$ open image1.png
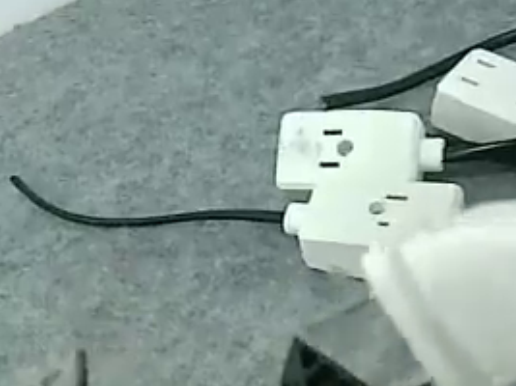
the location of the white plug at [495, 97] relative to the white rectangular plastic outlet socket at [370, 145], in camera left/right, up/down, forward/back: 4.4 cm to the right, 1.7 cm up and 0.3 cm forward
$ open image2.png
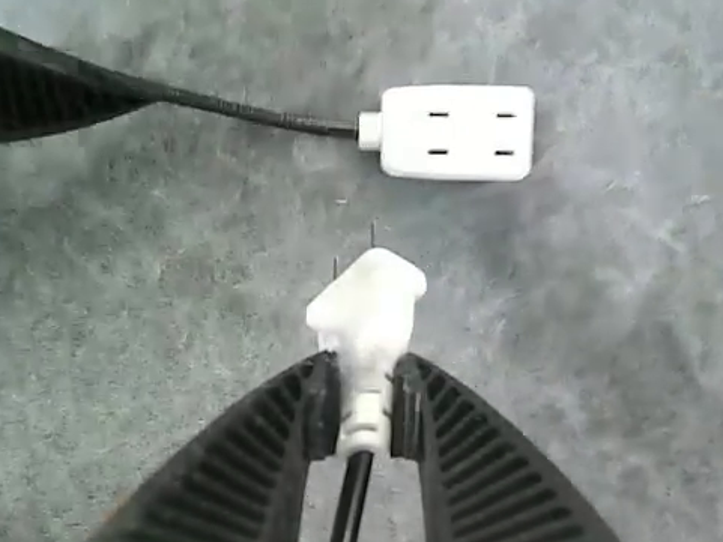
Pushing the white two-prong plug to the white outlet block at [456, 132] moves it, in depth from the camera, farther
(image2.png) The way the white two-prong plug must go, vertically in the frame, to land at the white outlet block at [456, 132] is up.
